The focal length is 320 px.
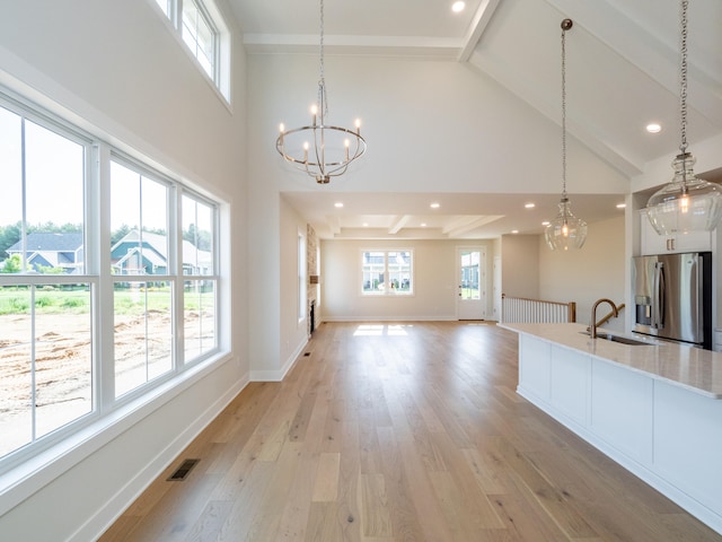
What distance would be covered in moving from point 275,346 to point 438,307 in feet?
22.0

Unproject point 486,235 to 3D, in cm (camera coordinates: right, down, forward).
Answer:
(352, -99, 881)

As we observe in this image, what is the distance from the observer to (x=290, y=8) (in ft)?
11.7

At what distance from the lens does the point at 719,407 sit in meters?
1.79

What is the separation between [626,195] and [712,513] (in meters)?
4.00

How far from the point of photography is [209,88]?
3.08 metres

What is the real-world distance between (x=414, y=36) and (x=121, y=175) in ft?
12.4

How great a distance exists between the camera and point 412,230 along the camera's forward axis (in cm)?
934

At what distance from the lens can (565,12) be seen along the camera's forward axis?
9.78ft

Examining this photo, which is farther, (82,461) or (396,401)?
(396,401)

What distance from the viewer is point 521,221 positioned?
6.64 meters

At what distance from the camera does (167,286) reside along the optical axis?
2633 millimetres

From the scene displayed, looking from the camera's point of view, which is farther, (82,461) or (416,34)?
(416,34)

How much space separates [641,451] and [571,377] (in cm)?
77

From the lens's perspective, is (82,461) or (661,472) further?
(661,472)

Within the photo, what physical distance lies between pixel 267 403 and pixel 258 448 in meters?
0.94

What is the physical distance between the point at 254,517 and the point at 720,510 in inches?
104

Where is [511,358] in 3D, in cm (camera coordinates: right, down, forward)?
(258, 150, 540)

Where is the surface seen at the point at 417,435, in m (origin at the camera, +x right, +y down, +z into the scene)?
(0.51, 1.46, 2.79)

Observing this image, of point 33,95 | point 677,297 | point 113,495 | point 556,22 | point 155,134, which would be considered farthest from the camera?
point 677,297

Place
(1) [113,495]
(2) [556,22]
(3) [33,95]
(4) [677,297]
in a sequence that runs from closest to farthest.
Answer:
1. (3) [33,95]
2. (1) [113,495]
3. (2) [556,22]
4. (4) [677,297]

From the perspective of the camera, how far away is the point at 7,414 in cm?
139

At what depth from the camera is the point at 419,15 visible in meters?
3.66
